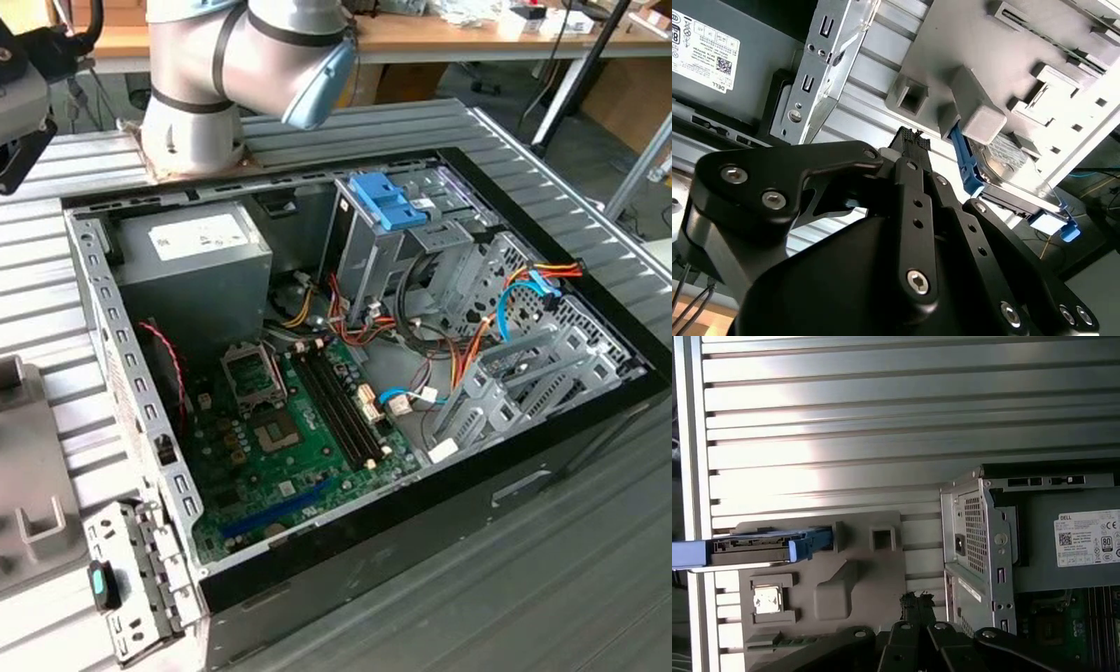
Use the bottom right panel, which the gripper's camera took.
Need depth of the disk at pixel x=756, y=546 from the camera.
Seen from the camera, the disk at pixel x=756, y=546 lies at a depth of 21.7 cm.

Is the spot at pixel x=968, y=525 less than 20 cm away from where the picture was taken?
No.

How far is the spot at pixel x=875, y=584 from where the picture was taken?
Looking through the camera, the spot at pixel x=875, y=584 is about 36.6 cm away.

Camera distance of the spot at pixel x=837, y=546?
The camera sees the spot at pixel x=837, y=546 at a depth of 32.8 cm.

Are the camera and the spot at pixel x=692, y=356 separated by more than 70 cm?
No.

